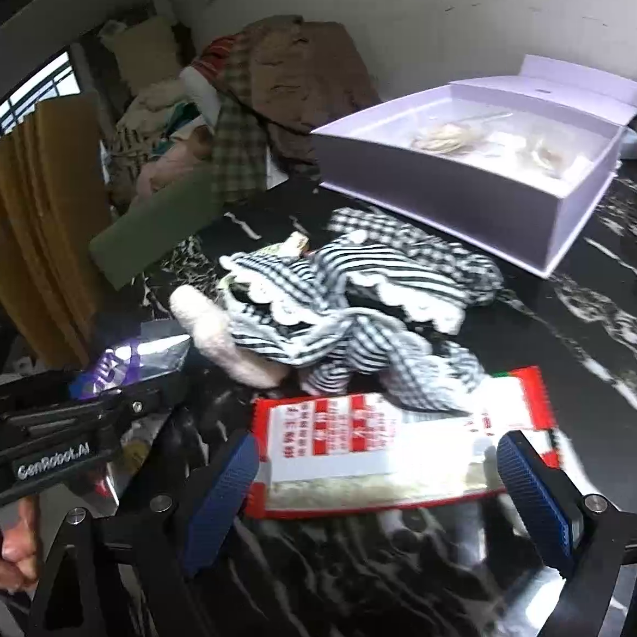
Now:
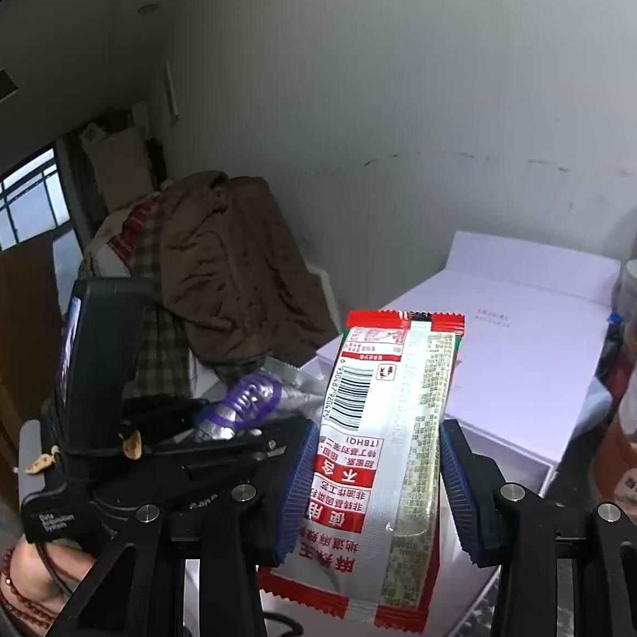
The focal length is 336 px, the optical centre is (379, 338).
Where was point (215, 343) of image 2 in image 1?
[296, 144]
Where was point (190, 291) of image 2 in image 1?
[277, 98]
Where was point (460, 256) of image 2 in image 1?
[529, 70]
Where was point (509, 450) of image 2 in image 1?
[594, 119]
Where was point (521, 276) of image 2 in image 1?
[576, 82]
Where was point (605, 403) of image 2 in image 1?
out of view
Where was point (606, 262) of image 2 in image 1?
[636, 83]
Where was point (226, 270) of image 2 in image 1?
[309, 86]
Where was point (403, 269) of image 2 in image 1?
hidden
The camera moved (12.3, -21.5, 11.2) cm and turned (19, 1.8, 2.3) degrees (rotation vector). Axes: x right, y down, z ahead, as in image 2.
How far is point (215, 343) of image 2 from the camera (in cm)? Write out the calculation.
Same point in image 1: (296, 144)
Lens distortion: too large to triangulate
Estimated depth ≈ 67.1 cm
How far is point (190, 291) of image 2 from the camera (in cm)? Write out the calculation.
Same point in image 1: (277, 98)
Lens distortion: too large to triangulate
Estimated depth ≈ 61.7 cm
